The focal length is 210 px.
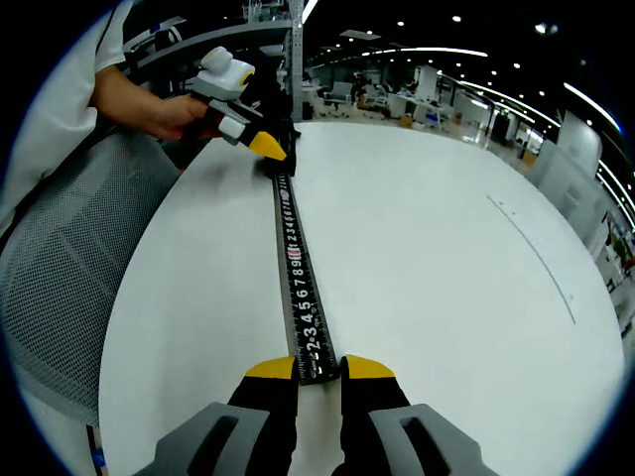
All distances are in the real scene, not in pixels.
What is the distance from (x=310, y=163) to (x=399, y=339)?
31.0cm

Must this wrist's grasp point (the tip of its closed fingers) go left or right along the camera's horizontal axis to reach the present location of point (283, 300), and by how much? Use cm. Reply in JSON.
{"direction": "left", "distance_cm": 3.3}

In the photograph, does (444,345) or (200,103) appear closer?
(444,345)

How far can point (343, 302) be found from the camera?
0.16 metres

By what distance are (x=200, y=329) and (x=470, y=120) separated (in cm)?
621.0

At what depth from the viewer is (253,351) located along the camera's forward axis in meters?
0.13

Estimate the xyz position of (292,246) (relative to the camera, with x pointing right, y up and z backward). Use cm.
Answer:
(-2.6, 0.5, -19.0)

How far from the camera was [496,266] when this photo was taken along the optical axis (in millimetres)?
184

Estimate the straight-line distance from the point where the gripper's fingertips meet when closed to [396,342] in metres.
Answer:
0.05

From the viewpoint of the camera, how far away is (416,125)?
346.8 centimetres

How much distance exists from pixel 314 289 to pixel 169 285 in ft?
0.45

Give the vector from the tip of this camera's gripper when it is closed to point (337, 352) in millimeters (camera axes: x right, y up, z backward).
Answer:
(8, -8, -7)

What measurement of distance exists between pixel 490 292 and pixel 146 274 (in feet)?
1.18

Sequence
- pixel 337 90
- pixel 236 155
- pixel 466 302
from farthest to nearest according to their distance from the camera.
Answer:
pixel 337 90 > pixel 236 155 > pixel 466 302

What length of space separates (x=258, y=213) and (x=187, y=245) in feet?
0.30

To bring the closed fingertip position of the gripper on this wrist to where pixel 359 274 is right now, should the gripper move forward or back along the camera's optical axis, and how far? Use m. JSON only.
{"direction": "forward", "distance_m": 0.055}

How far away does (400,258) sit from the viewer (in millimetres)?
192

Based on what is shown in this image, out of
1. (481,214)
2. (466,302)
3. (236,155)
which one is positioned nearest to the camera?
(466,302)

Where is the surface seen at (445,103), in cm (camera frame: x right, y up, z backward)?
(322.6, 380.8, -367.0)

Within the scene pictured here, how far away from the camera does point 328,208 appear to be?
247 mm

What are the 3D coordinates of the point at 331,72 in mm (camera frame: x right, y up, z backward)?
(283, 4425, -3799)

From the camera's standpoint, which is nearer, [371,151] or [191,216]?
[191,216]

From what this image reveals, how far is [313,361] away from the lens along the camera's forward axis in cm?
10.9

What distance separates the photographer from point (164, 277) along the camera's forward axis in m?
0.17

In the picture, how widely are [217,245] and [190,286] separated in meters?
0.05

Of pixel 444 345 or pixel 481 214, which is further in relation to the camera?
pixel 481 214

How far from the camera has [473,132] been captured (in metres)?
3.47
